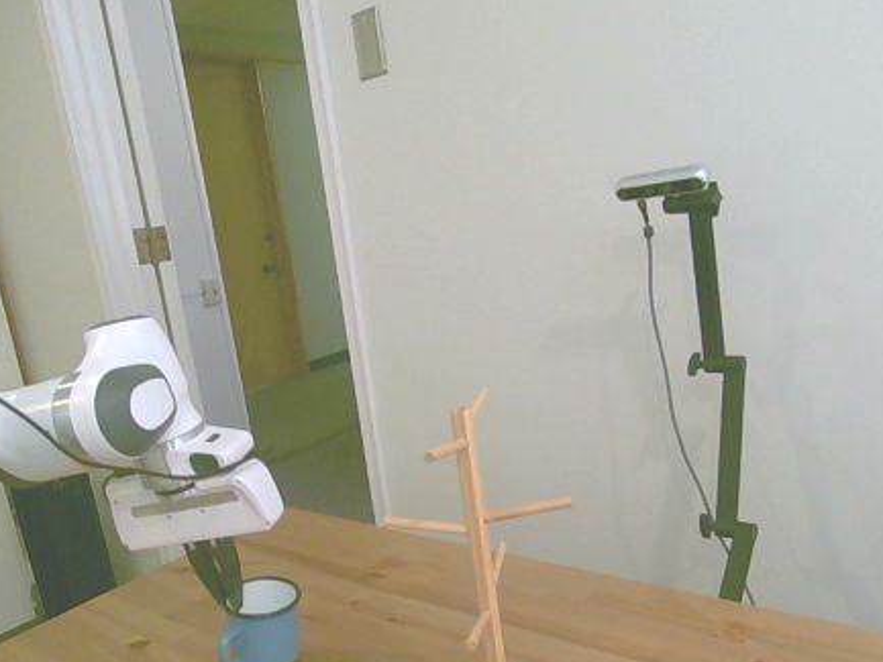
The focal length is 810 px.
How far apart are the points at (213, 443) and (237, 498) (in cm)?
6.4
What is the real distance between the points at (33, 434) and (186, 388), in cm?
16.5
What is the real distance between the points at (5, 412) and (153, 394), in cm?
13.6
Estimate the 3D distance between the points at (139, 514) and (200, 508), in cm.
8.2
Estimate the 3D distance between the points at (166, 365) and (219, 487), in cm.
14.0
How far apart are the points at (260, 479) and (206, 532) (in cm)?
9.2
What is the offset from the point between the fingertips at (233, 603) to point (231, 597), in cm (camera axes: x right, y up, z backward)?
0.1, 1.1, 1.7
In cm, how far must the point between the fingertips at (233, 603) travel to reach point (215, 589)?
3.0
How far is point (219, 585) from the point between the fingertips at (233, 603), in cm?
3.2
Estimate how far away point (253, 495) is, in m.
0.842
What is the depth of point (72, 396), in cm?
73.3
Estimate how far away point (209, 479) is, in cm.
84.3
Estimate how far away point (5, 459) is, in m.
0.753
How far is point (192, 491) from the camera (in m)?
0.867
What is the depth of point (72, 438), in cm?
73.3
